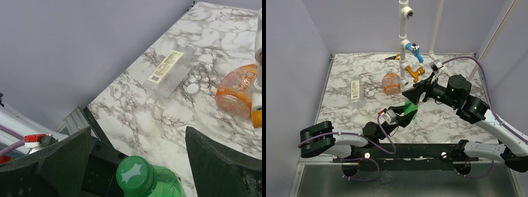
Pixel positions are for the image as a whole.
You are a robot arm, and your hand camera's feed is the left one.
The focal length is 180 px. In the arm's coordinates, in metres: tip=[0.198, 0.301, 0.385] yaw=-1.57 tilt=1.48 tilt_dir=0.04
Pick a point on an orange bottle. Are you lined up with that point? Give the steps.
Orange bottle: pixel (237, 89)
Spot straight below the gripper: (203, 193)
Gap right in the image ≈ 0.144 m
Gap up in the image ≈ 0.237 m
Image right, in the arm's axes = (cos(yaw), sin(yaw)) = (cos(-1.57), sin(-1.57)) = (0.001, -1.000)
Image up, in the arm's axes = (-sin(yaw), cos(yaw)) = (1.000, 0.001)
Move = gap right · image right + gap up · image up = 0.144 · (0.001, -1.000) + 0.237 · (1.000, 0.001) = (0.237, -0.144) m
Target = tip + move = (0.198, 0.301) + (0.237, -0.144) = (0.435, 0.157) m
Length of the move = √(0.237² + (-0.144)²) = 0.277 m
Lined up (within 0.02 m)? 0.277 ≥ 0.02, so no
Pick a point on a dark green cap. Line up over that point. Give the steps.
Dark green cap: pixel (135, 176)
Spot straight below the gripper: (203, 193)
Gap right in the image ≈ -0.004 m
Gap up in the image ≈ -0.034 m, ignoring height (the point only appears above the landing spot because of the viewpoint)
Image right, in the arm's axes = (cos(yaw), sin(yaw)) = (cos(-1.57), sin(-1.57)) = (0.001, -1.000)
Image up, in the arm's axes = (-sin(yaw), cos(yaw)) = (1.000, 0.001)
Move = gap right · image right + gap up · image up = -0.004 · (0.001, -1.000) + (-0.034) · (1.000, 0.001) = (-0.034, 0.004) m
Target = tip + move = (0.198, 0.301) + (-0.034, 0.004) = (0.164, 0.305) m
Length of the move = √((-0.034)² + 0.004²) = 0.034 m
Lined up before the move (within 0.02 m)? 0.034 ≥ 0.02, so no
